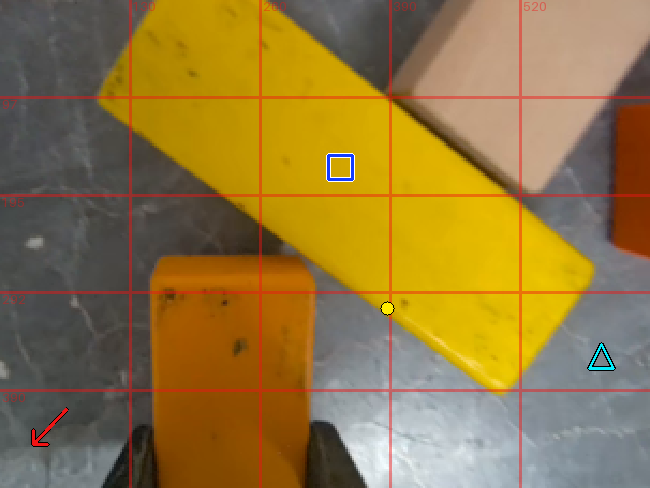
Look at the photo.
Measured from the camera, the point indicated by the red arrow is 9.3 cm away.
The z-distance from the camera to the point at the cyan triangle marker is 11.9 cm.
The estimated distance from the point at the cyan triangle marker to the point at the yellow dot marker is 5.8 cm.
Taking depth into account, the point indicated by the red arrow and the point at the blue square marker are 8.4 cm apart.
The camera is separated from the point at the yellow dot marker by 9.0 cm.
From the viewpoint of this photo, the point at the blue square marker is 8.3 cm away.
